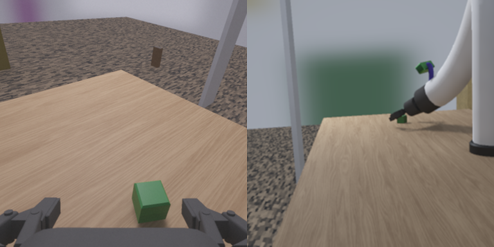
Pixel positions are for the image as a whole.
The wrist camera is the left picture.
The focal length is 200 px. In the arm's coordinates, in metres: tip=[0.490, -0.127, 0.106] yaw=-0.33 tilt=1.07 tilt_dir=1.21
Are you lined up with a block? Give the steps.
Block: pixel (150, 201)
Where the gripper would land, going straight down: (119, 224)
Offset right in the picture ≈ 0.021 m
Offset up in the picture ≈ 0.006 m
Picture right, in the arm's axes = (cos(yaw), sin(yaw)) = (cos(-0.33), sin(-0.33)) = (0.946, -0.324)
Picture up, in the arm's axes = (-sin(yaw), cos(yaw)) = (0.324, 0.946)
Move = offset right * picture right + offset up * picture up = 0.021 * (0.946, -0.324) + 0.006 * (0.324, 0.946) = (0.022, -0.001) m
Target = tip + move = (0.490, -0.127) + (0.022, -0.001) = (0.512, -0.128) m
Distance to move = sqrt(0.022^2 + (-0.001)^2) = 0.022 m
Lined up (within 0.02 m)? 0.022 >= 0.02, so no
